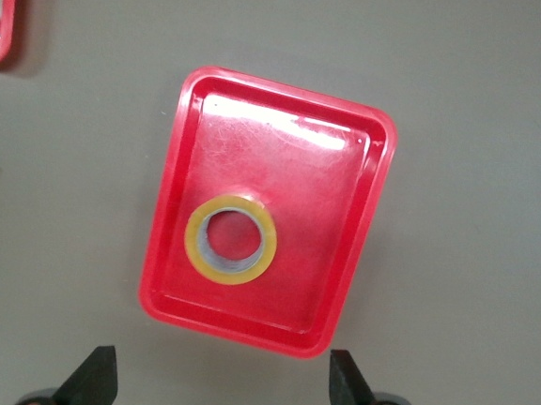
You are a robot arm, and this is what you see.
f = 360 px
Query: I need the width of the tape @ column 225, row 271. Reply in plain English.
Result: Roughly 11.6 centimetres.
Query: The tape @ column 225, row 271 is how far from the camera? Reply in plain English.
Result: The tape @ column 225, row 271 sits about 47.3 centimetres away.
